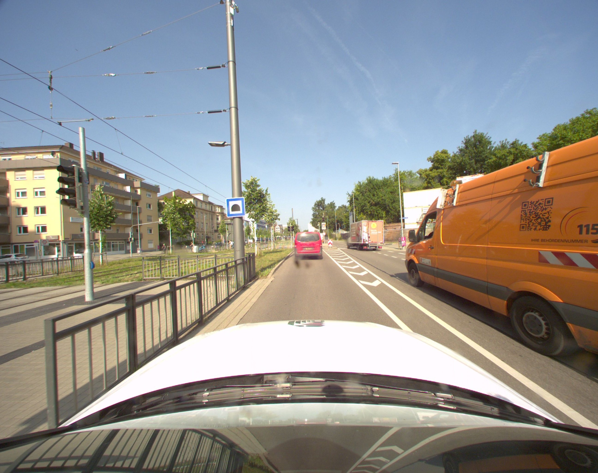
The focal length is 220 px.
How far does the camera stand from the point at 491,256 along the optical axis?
3543 millimetres

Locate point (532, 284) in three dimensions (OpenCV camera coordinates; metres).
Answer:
(2.94, 0.63, 2.87)

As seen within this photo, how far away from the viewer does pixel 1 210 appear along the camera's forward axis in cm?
3559

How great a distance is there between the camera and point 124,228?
4527 centimetres

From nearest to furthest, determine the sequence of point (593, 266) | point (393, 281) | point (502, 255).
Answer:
point (593, 266) < point (502, 255) < point (393, 281)

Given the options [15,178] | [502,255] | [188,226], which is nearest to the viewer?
[502,255]

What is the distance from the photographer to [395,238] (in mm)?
34598

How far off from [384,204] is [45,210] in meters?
64.1

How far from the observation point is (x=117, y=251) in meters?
43.8

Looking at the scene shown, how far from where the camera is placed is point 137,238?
46867 mm

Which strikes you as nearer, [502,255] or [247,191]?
[502,255]

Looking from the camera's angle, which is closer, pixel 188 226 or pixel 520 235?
pixel 520 235

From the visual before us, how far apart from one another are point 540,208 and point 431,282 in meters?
3.15

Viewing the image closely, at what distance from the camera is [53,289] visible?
824cm

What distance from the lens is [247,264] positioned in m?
7.22

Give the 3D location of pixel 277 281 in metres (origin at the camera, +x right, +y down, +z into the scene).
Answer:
(-0.88, 1.59, 7.75)

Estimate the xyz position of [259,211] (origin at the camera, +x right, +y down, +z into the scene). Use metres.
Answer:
(-3.33, -1.80, 17.18)

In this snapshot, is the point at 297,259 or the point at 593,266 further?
the point at 297,259

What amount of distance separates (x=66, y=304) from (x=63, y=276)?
31.2 feet

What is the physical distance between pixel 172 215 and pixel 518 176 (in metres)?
29.2

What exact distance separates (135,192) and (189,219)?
1314 cm

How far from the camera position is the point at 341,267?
10864 mm

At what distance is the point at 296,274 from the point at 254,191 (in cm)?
1027
